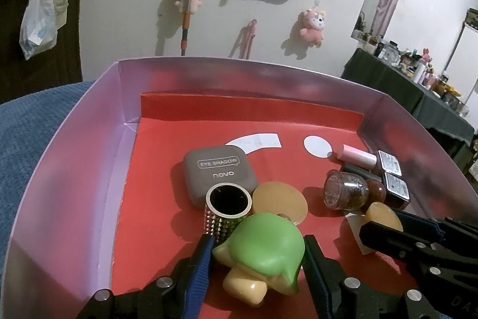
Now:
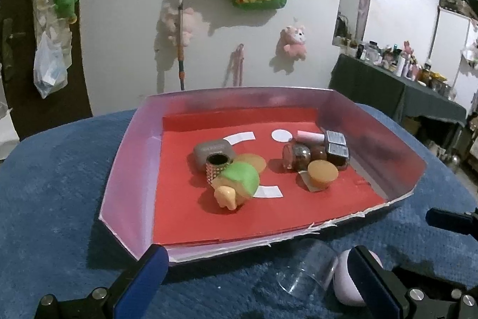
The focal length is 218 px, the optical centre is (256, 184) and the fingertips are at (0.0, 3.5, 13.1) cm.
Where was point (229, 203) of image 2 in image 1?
[252, 304]
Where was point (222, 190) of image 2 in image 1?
[243, 285]
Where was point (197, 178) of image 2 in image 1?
[187, 219]
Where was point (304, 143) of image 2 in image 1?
[354, 168]
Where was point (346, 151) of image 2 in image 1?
[405, 188]
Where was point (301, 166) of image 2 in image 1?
[353, 207]
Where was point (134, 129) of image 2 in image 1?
[87, 111]
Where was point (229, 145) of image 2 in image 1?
[244, 156]
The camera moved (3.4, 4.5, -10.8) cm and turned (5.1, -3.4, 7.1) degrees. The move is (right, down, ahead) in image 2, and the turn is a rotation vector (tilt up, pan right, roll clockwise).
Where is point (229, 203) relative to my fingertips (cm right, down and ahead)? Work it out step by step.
Same point in image 1: (252, 304)
Lens distortion: noticeable, but triangulation still works here
With the camera's turn undone = (252, 304) rotated by (-5.1, 3.4, -7.1) degrees = (282, 330)
Shift in y = 330 - 203 = 127 px
Pixels from centre = 330 - 184 = 146 px
Depth = (focal length × move down - pixels from centre × move ahead) / shift = (218 × 4.5 - 146 × (-10.8)) / 127 = (981 - (-1576.8)) / 127 = 2557.8 / 127 = 20.1 cm
Right of the camera = (x - centre x) × depth / focal length = (229 - 256) × 20.1 / 218 = -2.5 cm
Down from the camera = (y - centre y) × depth / focal length = (203 - 184) × 20.1 / 218 = 1.8 cm
From the fingertips = (right, down, depth) - fingertips = (-2.5, 1.8, 20.1) - (0.0, 3.5, 13.1) = (-2.5, -1.7, 7.0) cm
Between the fingers? no
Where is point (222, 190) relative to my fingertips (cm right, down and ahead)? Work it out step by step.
Same point in image 1: (243, 285)
Lens distortion: small
With the camera's turn undone = (243, 285) rotated by (-5.1, 3.4, -7.1) degrees = (270, 310)
Shift in y = 310 - 190 = 120 px
Pixels from centre = 310 - 184 = 126 px
Depth = (focal length × move down - pixels from centre × move ahead) / shift = (218 × 4.5 - 126 × (-10.8)) / 120 = (981 - (-1360.8)) / 120 = 2341.8 / 120 = 19.5 cm
Right of the camera = (x - centre x) × depth / focal length = (222 - 256) × 19.5 / 218 = -3.0 cm
Down from the camera = (y - centre y) × depth / focal length = (190 - 184) × 19.5 / 218 = 0.5 cm
From the fingertips = (right, down, depth) - fingertips = (-3.0, 0.5, 19.5) - (0.0, 3.5, 13.1) = (-3.0, -3.0, 6.4) cm
Between the fingers? no
